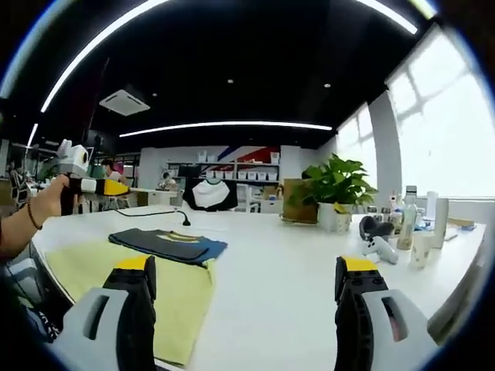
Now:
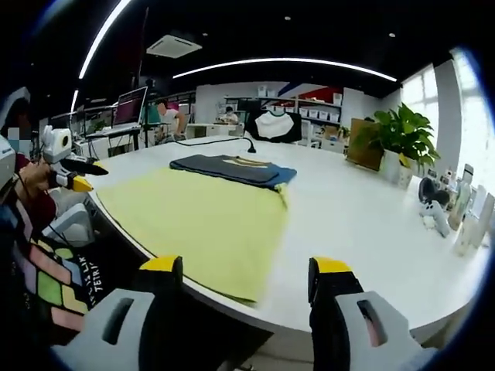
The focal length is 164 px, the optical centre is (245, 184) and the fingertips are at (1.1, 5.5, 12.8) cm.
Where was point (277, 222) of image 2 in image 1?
[203, 297]
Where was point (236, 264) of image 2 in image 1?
[166, 335]
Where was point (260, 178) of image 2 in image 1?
[189, 255]
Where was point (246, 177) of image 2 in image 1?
[176, 254]
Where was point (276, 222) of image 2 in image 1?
[202, 298]
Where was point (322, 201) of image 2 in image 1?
[250, 271]
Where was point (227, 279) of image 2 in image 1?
[160, 346]
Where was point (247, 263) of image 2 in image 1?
[175, 334]
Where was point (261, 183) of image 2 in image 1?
[190, 260]
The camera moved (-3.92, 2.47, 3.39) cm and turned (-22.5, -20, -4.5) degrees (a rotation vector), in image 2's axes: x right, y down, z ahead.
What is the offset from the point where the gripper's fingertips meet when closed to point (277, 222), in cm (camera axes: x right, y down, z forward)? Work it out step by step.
Match in image 1: (203, 297)
Lens distortion: too large to triangulate
Depth by eye ≈ 22.7 cm
Right of the camera ≈ 4.5 cm
Down from the camera ≈ 5.4 cm
From the fingertips = (right, down, depth) - fingertips = (4.5, 5.4, 22.7) - (1.1, 5.5, 12.8) = (3.4, -0.1, 9.9) cm
Is that point where the fingertips would close? no
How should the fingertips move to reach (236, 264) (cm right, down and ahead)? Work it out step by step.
Match in image 1: (166, 335)
Lens distortion: too large to triangulate
Depth by eye ≈ 15.2 cm
Right of the camera ≈ -0.9 cm
Down from the camera ≈ 8.1 cm
From the fingertips = (right, down, depth) - fingertips = (-0.9, 8.1, 15.2) - (1.1, 5.5, 12.8) = (-2.0, 2.6, 2.4) cm
Is that point where the fingertips would close? no
